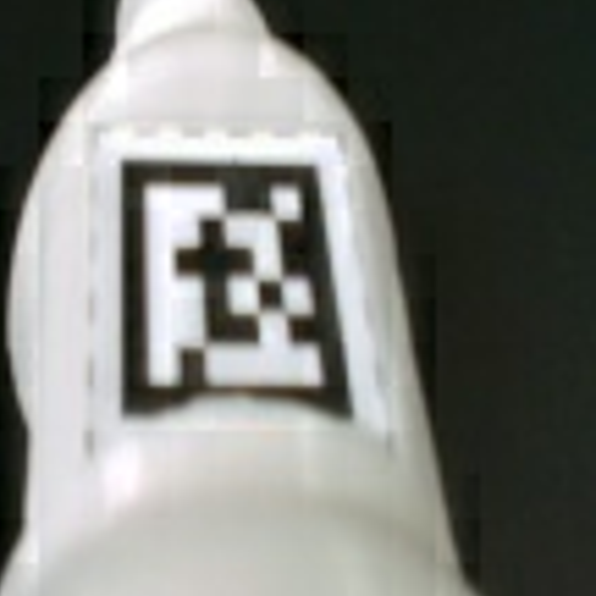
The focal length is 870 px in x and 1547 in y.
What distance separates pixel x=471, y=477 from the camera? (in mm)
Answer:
129 millimeters
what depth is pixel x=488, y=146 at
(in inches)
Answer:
6 inches
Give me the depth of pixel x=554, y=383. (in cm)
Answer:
14 centimeters
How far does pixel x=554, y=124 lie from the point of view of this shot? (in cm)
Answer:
16 centimeters
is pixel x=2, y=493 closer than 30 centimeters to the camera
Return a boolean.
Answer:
true
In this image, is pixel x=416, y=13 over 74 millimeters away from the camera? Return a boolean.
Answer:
true
